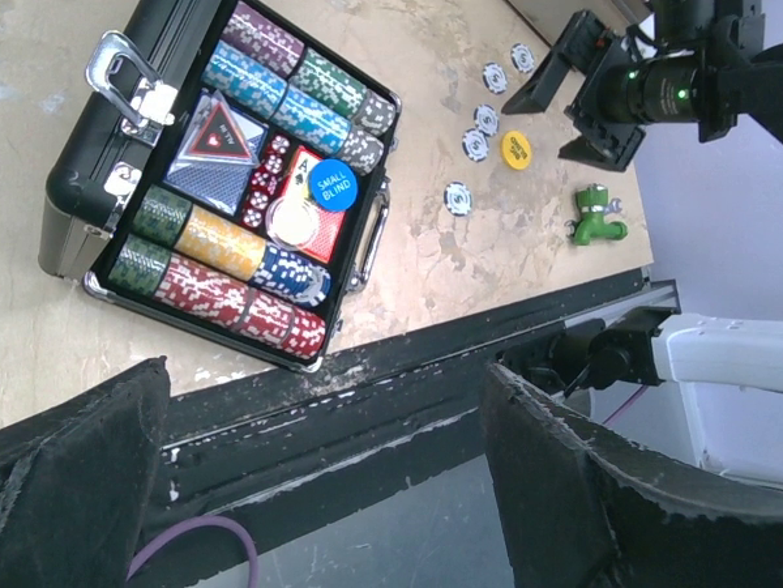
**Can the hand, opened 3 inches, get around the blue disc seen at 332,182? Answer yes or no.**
Yes

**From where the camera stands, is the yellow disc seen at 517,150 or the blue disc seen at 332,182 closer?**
The blue disc

